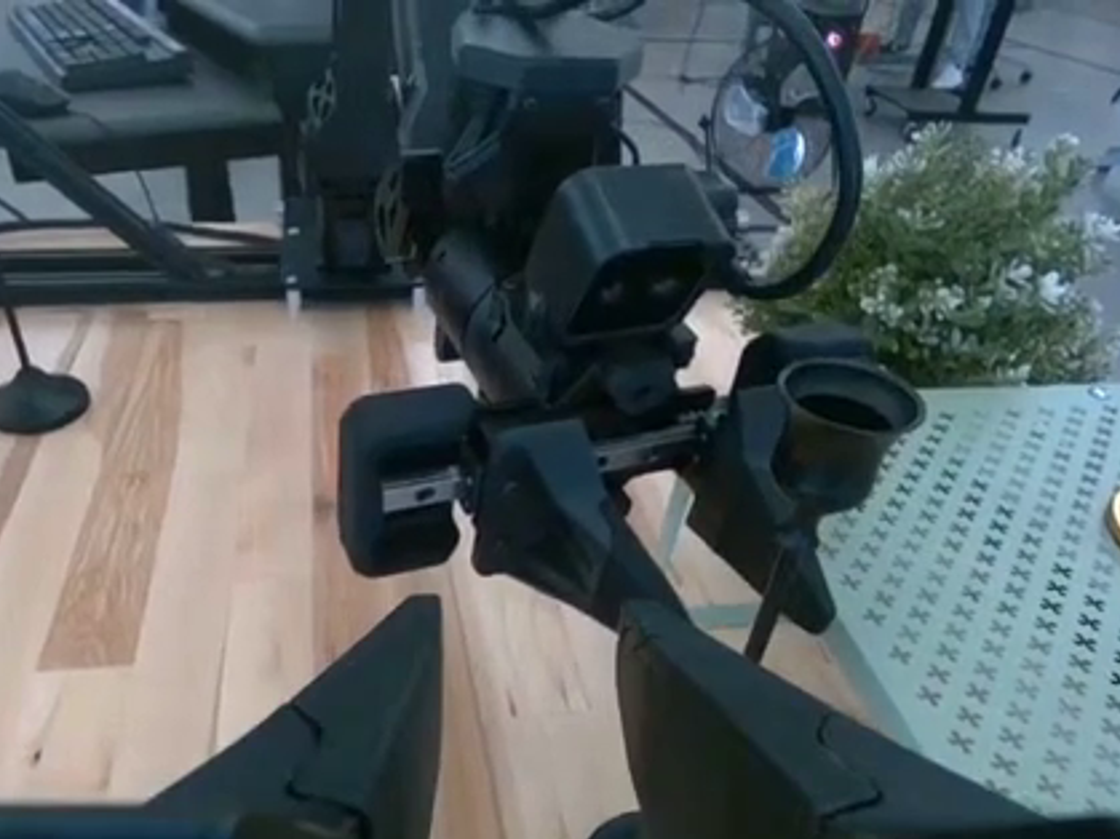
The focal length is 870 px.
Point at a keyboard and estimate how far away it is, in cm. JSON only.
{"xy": [89, 41], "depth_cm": 100.8}
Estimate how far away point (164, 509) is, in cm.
50.5
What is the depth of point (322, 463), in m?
0.549
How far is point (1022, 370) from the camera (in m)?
0.407
